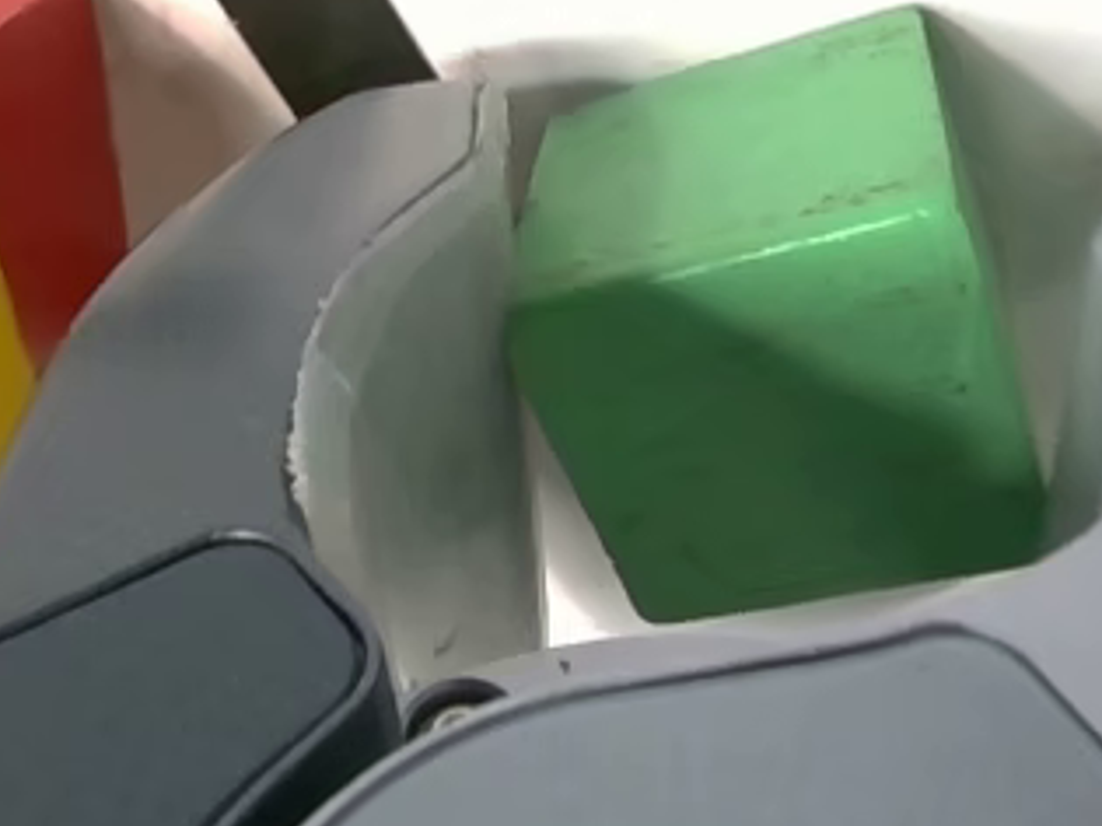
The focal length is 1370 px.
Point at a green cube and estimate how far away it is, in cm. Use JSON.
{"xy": [781, 316], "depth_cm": 10.9}
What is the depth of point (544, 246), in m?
0.12
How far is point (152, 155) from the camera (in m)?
0.16
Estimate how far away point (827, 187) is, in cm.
11.2
